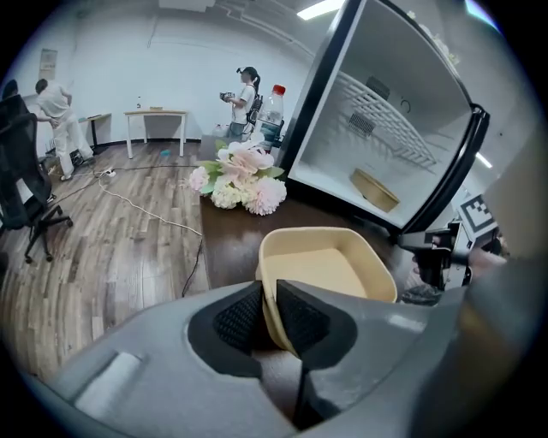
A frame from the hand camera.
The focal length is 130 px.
Give the depth of the container at pixel (321, 267) relative to the camera. (Unit: cm)
15.3 cm
Give the depth of the point at (189, 155) relative to the camera. (Unit: cm)
200.1 cm
Looking at this photo, what's the depth of the point at (268, 175) in cm?
19.4 cm
I want to know how far the point at (190, 155) is from the camera. (Unit: cm)
201.2 cm
Of the point at (336, 141) and the point at (291, 156), which sits deeper in the scene?
the point at (336, 141)
20 cm — is the point at (210, 256) closer than that to the camera?
yep
distance from camera to the point at (330, 245) in cm?
17.0 cm
